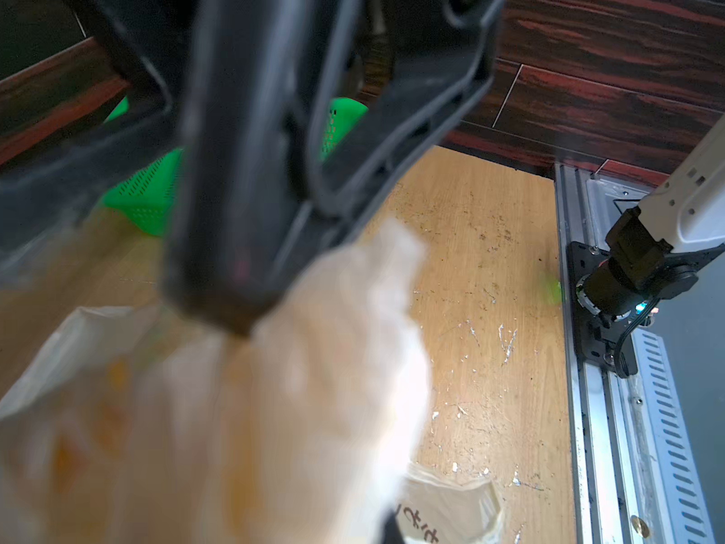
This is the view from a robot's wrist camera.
Query: I'd like to know how much farther pixel column 677, row 345 is than pixel column 63, row 45 from where the camera is. In inches, please. No need to be exact.
Result: 3 inches
Query: I'd like to know how much farther pixel column 639, row 294 is than pixel column 515, row 512 from where the camera is. In inches, please. No need to be exact.
Result: 3 inches
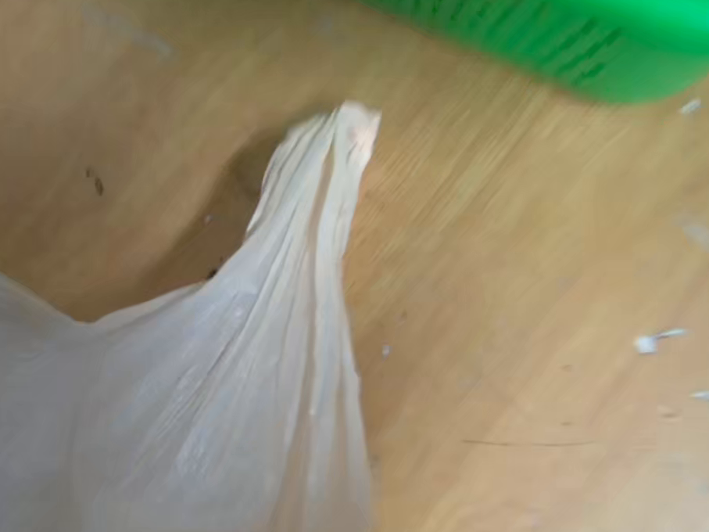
Query: I'd like to know how much farther pixel column 166, row 275 is than pixel column 384, row 508 from where the camera is. In inches, please. No need to be exact.
Result: 1 inch
